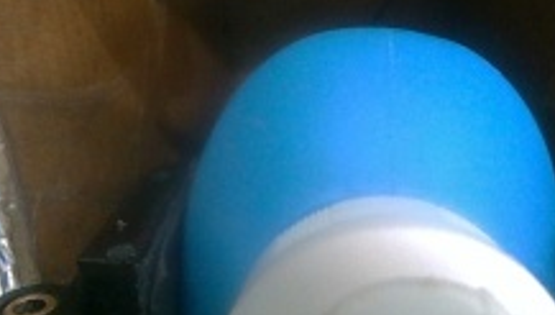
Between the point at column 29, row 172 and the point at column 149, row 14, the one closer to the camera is the point at column 29, row 172.
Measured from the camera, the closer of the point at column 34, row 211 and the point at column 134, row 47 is the point at column 34, row 211.
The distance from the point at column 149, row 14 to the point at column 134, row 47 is 15 millimeters.
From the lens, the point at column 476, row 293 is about 55 millimeters away.
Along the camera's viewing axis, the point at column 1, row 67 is 80 millimeters out.
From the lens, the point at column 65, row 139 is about 94 millimeters away.
